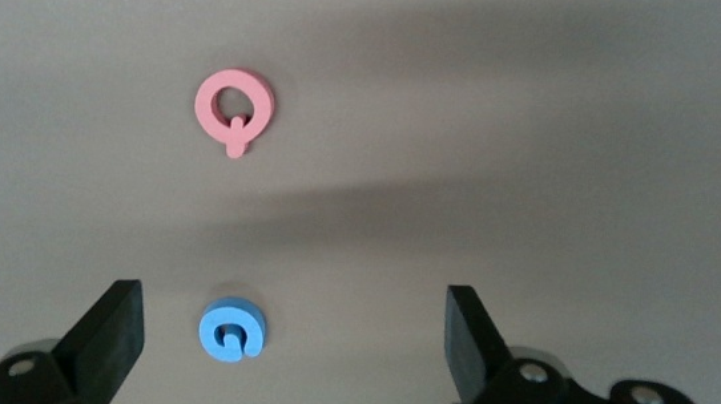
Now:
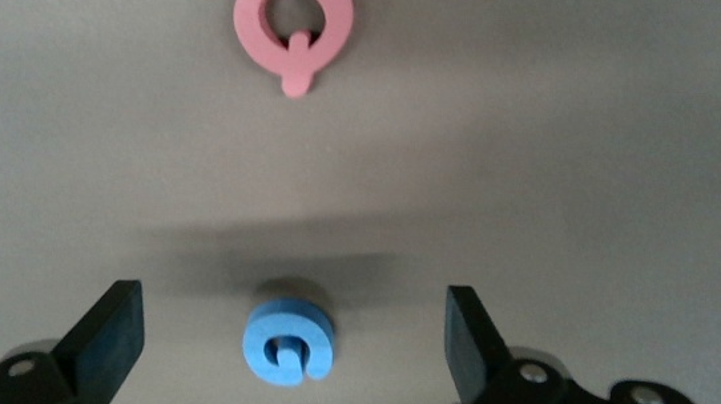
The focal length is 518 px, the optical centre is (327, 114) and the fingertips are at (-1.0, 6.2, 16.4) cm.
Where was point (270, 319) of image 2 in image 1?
[218, 311]
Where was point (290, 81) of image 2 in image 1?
[231, 148]
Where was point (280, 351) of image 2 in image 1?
[225, 336]
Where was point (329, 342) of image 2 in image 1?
[260, 329]
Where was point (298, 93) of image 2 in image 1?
[237, 156]
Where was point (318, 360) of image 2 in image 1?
[253, 343]
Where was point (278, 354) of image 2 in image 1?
[224, 337]
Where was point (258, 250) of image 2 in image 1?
[211, 261]
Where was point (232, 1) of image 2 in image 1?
[194, 94]
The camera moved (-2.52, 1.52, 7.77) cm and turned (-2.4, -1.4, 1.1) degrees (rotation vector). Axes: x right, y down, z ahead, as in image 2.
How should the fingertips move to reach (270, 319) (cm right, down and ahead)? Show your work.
In image 1: (218, 311)
Lens distortion: small
With the camera's turn undone = (218, 311) rotated by (2.4, 1.4, -1.1) degrees = (236, 288)
Disparity in x = 236 - 270 = -34 px
Pixels from centre = 236 - 327 = -91 px
Depth = (focal length * move right - pixels from centre * move ahead) / disparity = (518 * (-2.52) - (-91) * 7.77) / (-34) = (-1305.36 - (-707.07)) / (-34) = -598.29 / (-34) = 17.6 cm
Right of the camera = (x - centre x) * depth / focal length = (270 - 327) * 17.6 / 518 = -1.9 cm
Down from the camera = (y - centre y) * depth / focal length = (319 - 114) * 17.6 / 518 = 7.0 cm
From the fingertips = (right, down, depth) - fingertips = (-1.9, 7.0, 17.6) - (-1.0, 6.2, 16.4) = (-0.9, 0.8, 1.2) cm
If I closed now, would that point be between the fingertips? maybe
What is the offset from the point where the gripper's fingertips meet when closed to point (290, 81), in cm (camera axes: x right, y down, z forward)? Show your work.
In image 1: (231, 148)
Lens distortion: small
With the camera's turn undone = (231, 148) rotated by (2.4, 1.4, -1.1) degrees = (245, 128)
Disparity in y = 128 - 81 = 47 px
Pixels from centre = 128 - 114 = 14 px
Depth = (focal length * move down - pixels from centre * move ahead) / disparity = (518 * 1.52 - 14 * 7.77) / 47 = (787.36 - 108.78) / 47 = 678.58 / 47 = 14.4 cm
Right of the camera = (x - centre x) * depth / focal length = (290 - 327) * 14.4 / 518 = -1.0 cm
Down from the camera = (y - centre y) * depth / focal length = (81 - 114) * 14.4 / 518 = -0.9 cm
From the fingertips = (right, down, depth) - fingertips = (-1.0, -0.9, 14.4) - (-1.0, 6.2, 16.4) = (0.0, -7.1, -2.0) cm
If I closed now, would that point be between the fingertips? no
